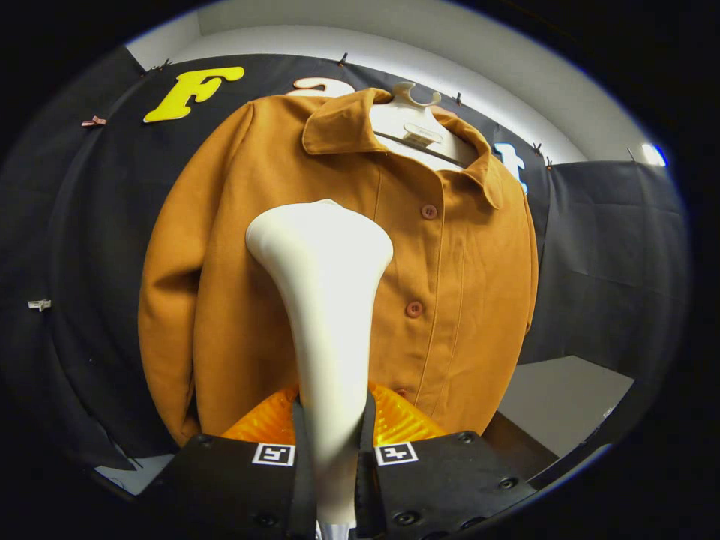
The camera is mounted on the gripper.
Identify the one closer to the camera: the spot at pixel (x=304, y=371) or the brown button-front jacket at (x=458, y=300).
The spot at pixel (x=304, y=371).
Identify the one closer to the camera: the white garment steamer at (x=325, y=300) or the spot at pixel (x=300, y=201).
The white garment steamer at (x=325, y=300).
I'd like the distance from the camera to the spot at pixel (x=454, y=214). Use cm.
22.0 cm.
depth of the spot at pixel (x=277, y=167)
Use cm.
18.0 cm.
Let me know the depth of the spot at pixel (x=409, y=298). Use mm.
209 mm.
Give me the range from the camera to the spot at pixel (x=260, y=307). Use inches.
6.7 in.
